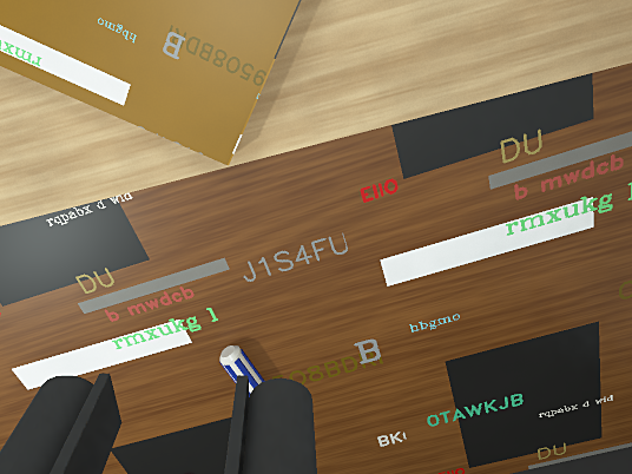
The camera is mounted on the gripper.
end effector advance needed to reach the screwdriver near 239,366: 189 millimetres.
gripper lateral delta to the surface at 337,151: 53 millimetres right.
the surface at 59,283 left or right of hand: Left.
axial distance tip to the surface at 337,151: 215 millimetres.
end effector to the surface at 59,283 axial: 205 millimetres.
